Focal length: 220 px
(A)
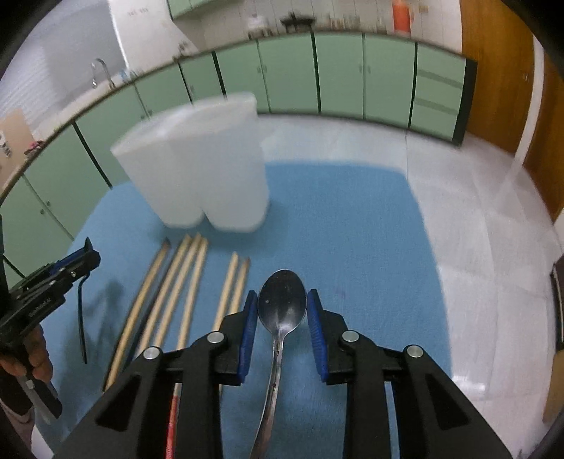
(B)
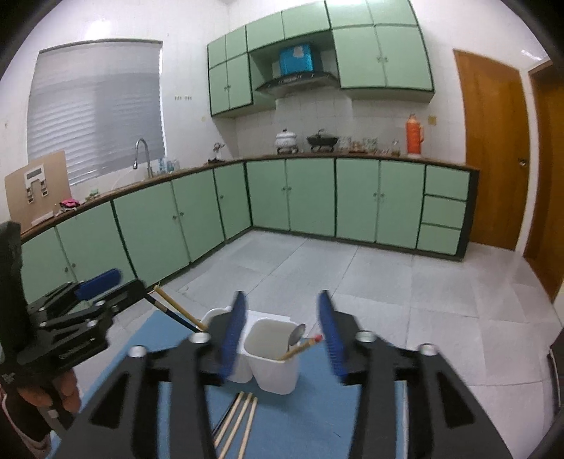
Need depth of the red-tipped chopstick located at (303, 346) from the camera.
19.1 centimeters.
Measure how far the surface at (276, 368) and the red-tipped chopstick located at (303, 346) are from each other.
8.5 centimeters.
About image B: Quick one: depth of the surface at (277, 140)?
199.8 centimeters.
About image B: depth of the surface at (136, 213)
120.1 centimeters.
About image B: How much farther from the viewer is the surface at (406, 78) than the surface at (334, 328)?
100.8 centimeters.
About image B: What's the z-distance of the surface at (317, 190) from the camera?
180.9 centimeters.
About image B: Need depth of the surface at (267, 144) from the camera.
243.9 centimeters.
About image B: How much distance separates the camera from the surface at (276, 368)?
24.2 centimeters.
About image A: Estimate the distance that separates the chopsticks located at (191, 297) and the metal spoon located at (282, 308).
11.7 centimeters.
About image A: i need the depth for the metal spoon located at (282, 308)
11.7 centimeters.
